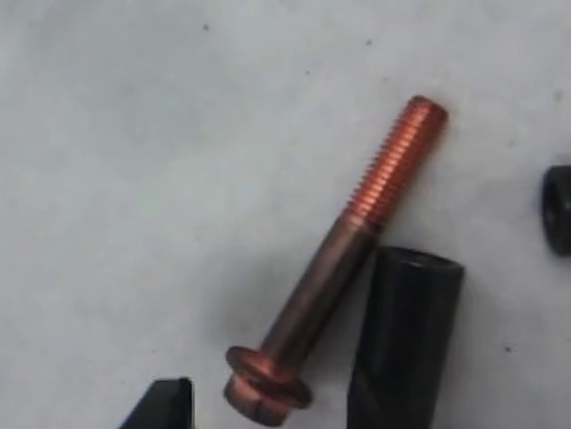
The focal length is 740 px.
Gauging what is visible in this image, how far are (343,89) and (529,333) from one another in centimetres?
6.3

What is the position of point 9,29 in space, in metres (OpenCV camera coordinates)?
(-0.059, -0.040, 0.160)

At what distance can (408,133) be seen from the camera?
5.88 inches

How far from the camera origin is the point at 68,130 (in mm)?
161

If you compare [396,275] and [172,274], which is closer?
[396,275]

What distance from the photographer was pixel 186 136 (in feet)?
0.521

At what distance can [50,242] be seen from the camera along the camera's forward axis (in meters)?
0.164

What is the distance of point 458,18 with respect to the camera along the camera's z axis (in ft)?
0.495

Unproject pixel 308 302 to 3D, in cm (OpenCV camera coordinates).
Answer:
(0.5, 1.8, 15.0)

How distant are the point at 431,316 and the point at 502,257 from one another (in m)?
0.025

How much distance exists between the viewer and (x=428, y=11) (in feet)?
0.497

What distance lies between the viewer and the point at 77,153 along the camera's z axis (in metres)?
0.162

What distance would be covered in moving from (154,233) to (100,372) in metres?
0.034

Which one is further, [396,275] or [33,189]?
[33,189]

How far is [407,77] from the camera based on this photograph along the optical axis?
6.02 inches

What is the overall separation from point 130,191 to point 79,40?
3.4 centimetres

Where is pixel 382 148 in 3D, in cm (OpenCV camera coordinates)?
(2.0, -1.3, 15.3)

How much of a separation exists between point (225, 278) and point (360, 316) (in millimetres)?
30

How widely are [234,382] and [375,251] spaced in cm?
3.9

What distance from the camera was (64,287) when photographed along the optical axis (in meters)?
0.165
